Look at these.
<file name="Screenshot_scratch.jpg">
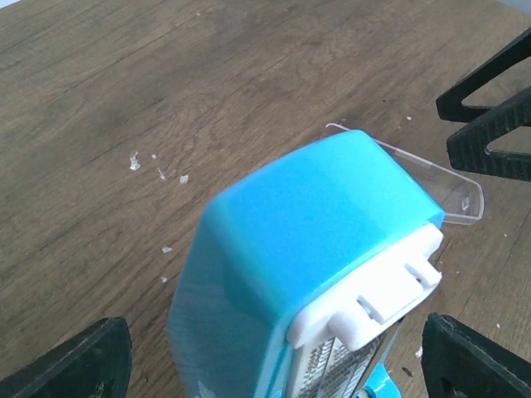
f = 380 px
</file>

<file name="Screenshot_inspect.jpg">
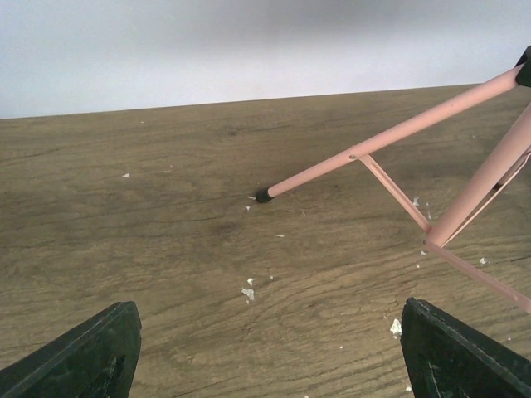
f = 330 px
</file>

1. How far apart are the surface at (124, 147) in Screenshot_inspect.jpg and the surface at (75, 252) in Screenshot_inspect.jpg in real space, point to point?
Around 19 cm
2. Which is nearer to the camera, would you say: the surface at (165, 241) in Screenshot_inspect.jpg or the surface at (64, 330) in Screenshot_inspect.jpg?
The surface at (64, 330) in Screenshot_inspect.jpg
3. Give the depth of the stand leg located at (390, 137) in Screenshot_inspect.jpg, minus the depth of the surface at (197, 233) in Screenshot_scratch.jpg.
22 cm
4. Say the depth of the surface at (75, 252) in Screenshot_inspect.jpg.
Around 38 cm
